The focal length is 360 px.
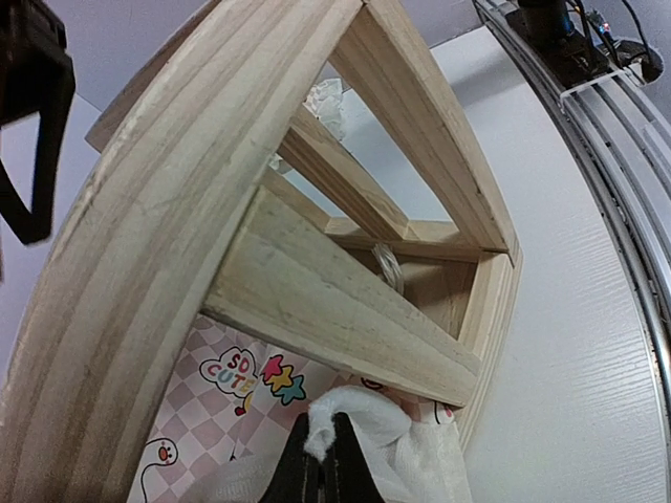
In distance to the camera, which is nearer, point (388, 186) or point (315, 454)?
point (315, 454)

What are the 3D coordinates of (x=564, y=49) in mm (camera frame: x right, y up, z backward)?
(293, 240, -325)

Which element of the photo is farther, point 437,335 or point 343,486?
point 437,335

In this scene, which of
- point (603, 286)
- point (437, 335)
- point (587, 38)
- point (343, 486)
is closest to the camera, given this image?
point (343, 486)

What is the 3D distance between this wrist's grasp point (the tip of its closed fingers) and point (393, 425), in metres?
0.045

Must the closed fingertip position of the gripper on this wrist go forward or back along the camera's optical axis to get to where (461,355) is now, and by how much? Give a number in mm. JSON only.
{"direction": "forward", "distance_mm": 46}

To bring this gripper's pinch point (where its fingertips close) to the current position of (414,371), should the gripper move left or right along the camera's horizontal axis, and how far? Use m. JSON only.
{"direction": "right", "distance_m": 0.029}

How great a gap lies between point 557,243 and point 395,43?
267 millimetres

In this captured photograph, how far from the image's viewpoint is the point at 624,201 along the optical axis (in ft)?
0.778

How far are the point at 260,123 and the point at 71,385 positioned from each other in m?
0.054

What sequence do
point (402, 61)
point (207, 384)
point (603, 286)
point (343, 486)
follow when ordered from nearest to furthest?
point (343, 486), point (402, 61), point (207, 384), point (603, 286)

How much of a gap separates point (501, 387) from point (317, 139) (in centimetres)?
23.6

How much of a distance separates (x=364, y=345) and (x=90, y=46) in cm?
78.1

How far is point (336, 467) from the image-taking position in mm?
68

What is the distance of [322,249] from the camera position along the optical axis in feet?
0.246

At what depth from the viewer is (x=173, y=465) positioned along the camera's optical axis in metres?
0.158

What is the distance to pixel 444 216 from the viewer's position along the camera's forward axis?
14.25 inches

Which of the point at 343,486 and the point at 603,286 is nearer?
the point at 343,486

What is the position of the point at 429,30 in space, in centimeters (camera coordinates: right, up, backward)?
(18.1, 37.4, -52.9)

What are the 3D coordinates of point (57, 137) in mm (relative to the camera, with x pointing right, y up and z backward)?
(-116, 46, -119)

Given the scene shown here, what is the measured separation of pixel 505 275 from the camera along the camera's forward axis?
17.8 centimetres

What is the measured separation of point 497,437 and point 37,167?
339mm

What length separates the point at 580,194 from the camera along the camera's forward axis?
0.902 feet

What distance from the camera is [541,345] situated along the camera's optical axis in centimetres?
24.4

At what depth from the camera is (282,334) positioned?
0.069 metres

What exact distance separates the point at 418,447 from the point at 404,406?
0.065ft

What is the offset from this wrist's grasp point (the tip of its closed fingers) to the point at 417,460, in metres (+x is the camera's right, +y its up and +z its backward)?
(0.039, -0.037, -0.034)
